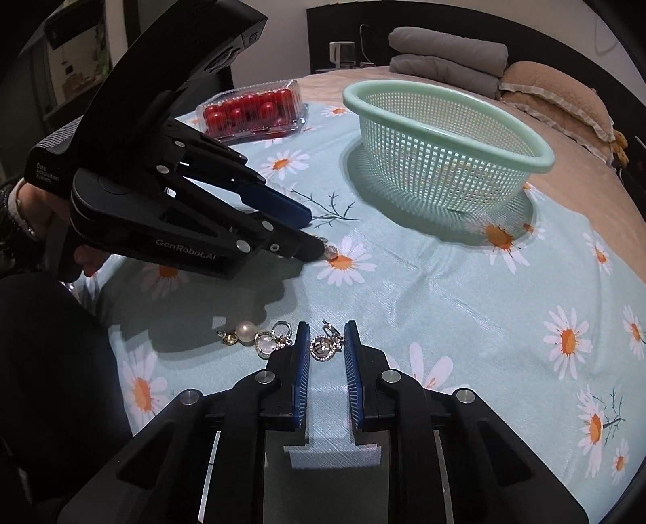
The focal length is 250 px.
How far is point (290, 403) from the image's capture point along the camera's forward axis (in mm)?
63

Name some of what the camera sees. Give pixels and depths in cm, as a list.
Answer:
- caged-pearl charm (323, 348): 12.0 cm

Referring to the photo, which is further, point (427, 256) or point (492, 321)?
point (427, 256)

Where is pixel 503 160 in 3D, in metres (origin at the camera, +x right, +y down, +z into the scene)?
(0.111, -0.063, 0.114)

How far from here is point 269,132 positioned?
0.305m

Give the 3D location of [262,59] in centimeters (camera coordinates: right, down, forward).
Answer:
(-48.4, -163.2, 145.9)

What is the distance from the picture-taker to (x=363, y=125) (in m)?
0.176

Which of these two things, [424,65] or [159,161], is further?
[424,65]

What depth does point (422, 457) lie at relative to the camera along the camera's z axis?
0.131 ft

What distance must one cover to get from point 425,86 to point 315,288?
0.934 ft

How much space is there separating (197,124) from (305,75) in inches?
80.11

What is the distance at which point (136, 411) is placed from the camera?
0.323ft

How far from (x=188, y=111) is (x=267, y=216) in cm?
182.1

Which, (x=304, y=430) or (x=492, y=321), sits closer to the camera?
(x=304, y=430)

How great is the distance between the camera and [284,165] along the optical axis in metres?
0.243

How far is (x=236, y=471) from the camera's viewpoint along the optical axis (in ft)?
0.118

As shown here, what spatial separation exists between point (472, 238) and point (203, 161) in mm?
198

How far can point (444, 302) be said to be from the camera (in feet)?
0.438
